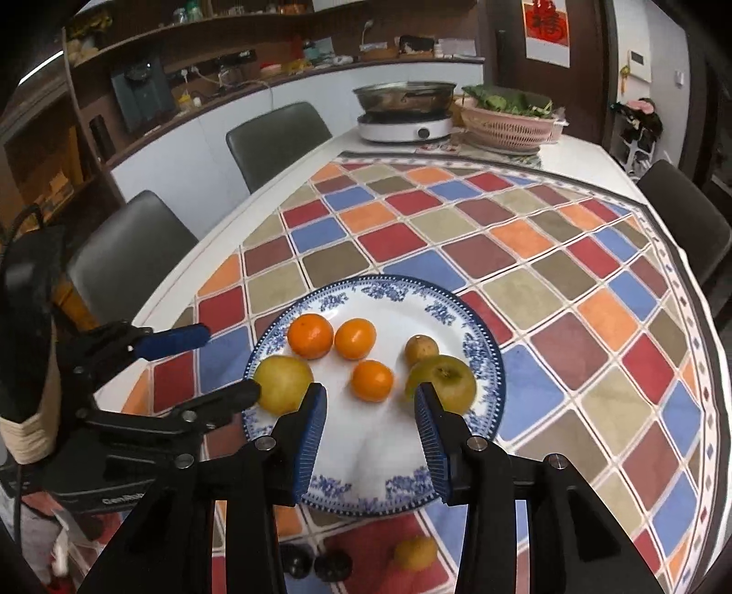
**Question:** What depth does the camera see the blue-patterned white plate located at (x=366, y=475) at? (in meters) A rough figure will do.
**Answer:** The depth is 0.17 m.

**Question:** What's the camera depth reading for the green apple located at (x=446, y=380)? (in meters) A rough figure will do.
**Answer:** That's 0.17 m.

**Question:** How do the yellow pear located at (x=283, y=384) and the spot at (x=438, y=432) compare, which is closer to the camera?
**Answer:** The closer one is the spot at (x=438, y=432).

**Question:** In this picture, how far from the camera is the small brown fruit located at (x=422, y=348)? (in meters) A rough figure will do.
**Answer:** Maybe 0.21 m.

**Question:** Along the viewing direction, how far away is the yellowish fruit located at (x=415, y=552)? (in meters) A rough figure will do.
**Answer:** The yellowish fruit located at (x=415, y=552) sits about 0.12 m away.

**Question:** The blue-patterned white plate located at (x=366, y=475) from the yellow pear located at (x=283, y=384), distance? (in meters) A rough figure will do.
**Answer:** Somewhere around 0.09 m.

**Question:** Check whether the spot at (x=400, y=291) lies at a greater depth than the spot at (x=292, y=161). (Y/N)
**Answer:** N

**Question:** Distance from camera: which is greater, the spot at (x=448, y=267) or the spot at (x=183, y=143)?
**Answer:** That would be the spot at (x=183, y=143).

